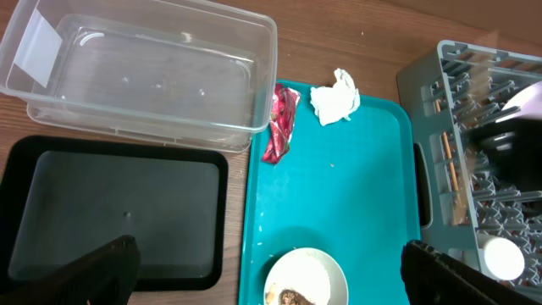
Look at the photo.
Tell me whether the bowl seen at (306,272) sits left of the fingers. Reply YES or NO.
NO

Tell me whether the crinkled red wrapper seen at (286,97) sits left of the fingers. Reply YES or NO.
NO

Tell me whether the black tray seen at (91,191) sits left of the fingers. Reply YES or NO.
YES

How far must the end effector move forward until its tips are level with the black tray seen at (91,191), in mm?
246 mm

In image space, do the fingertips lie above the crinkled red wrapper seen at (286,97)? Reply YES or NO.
NO

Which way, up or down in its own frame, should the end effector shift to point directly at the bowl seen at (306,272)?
down

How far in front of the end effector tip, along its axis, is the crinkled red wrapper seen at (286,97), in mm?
387 mm

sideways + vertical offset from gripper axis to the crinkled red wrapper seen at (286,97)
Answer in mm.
25 mm to the right, 47 mm down

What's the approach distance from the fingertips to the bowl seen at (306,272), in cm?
21.7 cm

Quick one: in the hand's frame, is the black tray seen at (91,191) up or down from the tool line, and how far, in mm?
142 mm down

